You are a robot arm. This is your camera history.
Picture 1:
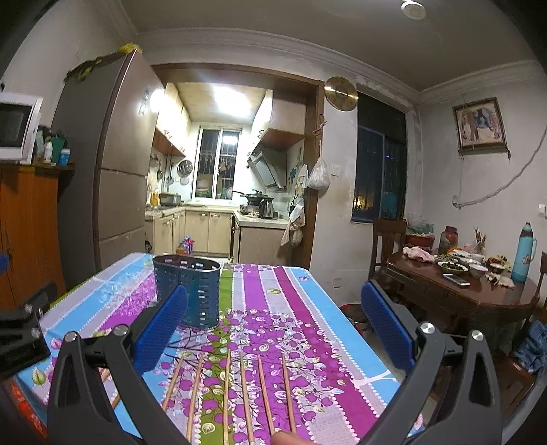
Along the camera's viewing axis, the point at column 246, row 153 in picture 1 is 3.65 m out.
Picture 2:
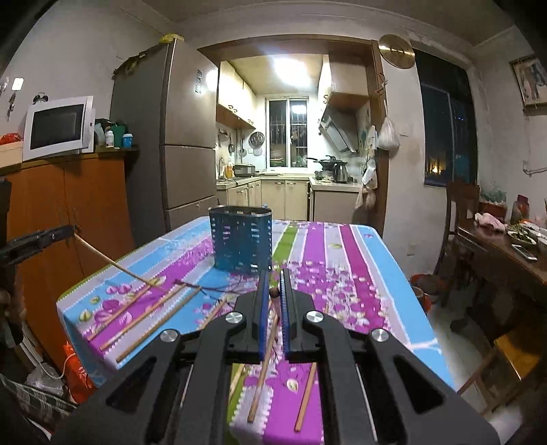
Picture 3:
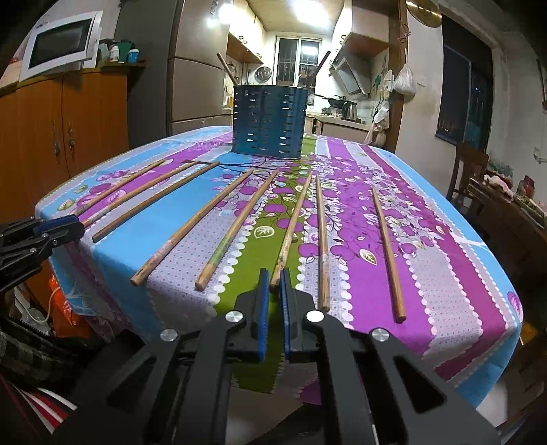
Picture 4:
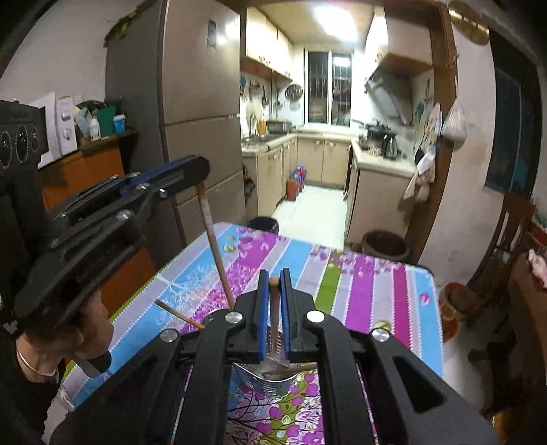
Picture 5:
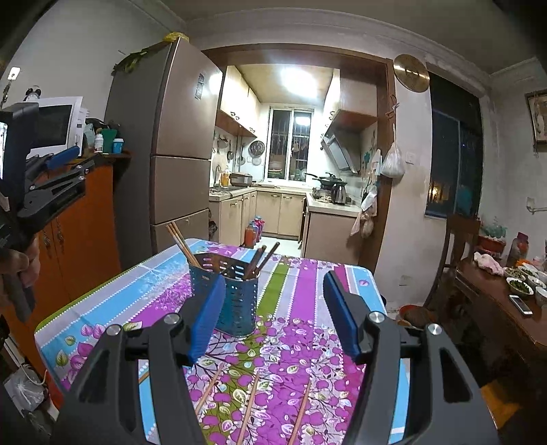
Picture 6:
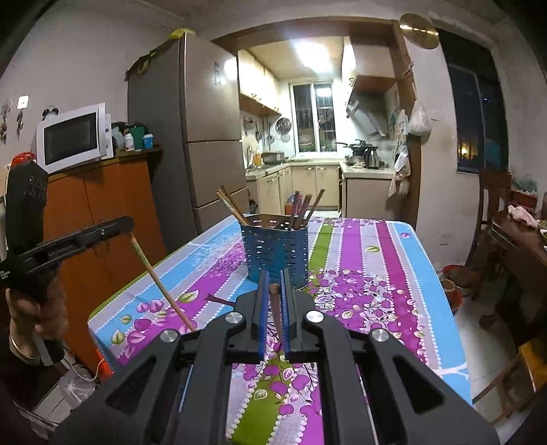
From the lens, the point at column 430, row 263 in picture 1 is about 1.00 m away.
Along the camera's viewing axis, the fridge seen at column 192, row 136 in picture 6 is 0.96 m out.
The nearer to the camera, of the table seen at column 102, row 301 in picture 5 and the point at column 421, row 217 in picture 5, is the table seen at column 102, row 301 in picture 5.
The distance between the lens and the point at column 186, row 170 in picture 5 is 1.13 m.
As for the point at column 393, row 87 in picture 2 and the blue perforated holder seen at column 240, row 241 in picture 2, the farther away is the point at column 393, row 87 in picture 2.
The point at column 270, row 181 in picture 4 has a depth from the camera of 2.05 m.
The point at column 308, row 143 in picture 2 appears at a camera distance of 3.56 m.
